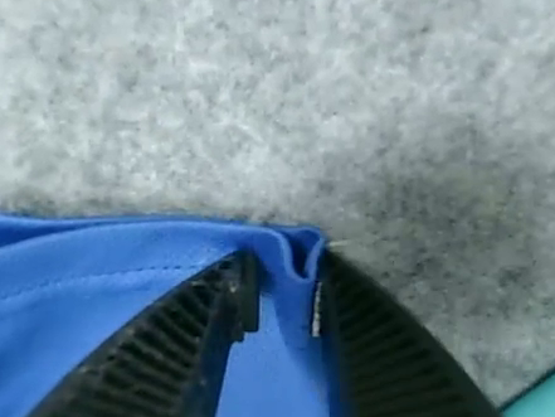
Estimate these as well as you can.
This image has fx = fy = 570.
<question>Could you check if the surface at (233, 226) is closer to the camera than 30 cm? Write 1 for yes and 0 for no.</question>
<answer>1</answer>
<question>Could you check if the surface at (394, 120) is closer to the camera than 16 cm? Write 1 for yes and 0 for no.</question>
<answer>1</answer>
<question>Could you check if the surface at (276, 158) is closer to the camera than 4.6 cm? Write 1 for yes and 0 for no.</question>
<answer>0</answer>
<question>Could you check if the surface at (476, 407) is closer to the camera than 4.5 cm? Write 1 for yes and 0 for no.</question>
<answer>0</answer>
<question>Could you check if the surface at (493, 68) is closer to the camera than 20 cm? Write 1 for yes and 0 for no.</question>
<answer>1</answer>
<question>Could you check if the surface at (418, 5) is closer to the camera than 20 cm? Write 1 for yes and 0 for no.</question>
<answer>1</answer>
